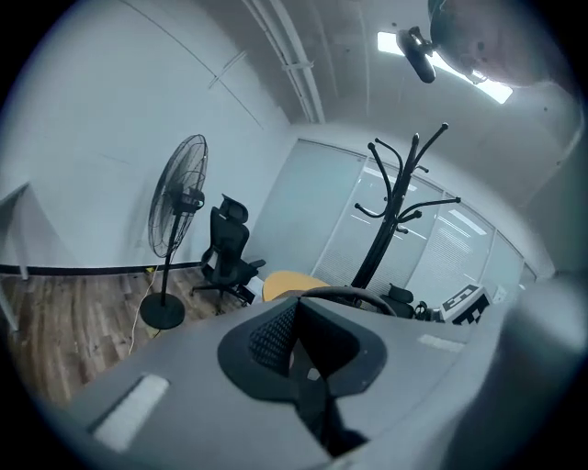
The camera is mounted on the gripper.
Operator: Tell which is farther away: the spot at pixel column 291, row 120 or the spot at pixel column 378, row 196.
Robot: the spot at pixel column 291, row 120
Operator: For this image, determine the depth of the spot at pixel column 254, row 151. No need to be exact.
Robot: 159 centimeters
Operator: What's the depth of the spot at pixel column 201, row 213 in this frame? No need to be exact.
Robot: 140 centimeters
Operator: How far from the camera would you say the spot at pixel column 327, row 231 is? No need to be exact.
Robot: 163 centimeters
Operator: Please report the distance between the lens and the spot at pixel column 258, row 297. No need to be exact.
Robot: 145 centimeters
